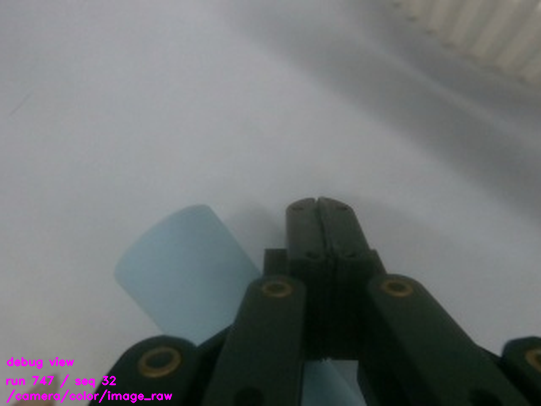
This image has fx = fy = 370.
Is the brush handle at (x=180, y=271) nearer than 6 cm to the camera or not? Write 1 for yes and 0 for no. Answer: 0
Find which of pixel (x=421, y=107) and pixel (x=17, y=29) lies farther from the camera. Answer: pixel (x=17, y=29)
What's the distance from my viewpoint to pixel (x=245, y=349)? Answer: 5.6 cm
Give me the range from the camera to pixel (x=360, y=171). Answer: 12.0 cm
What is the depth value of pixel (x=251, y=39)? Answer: 13.7 cm
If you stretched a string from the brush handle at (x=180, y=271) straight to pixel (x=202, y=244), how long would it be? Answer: 1.1 cm
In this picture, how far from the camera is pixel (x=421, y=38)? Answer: 12.7 cm
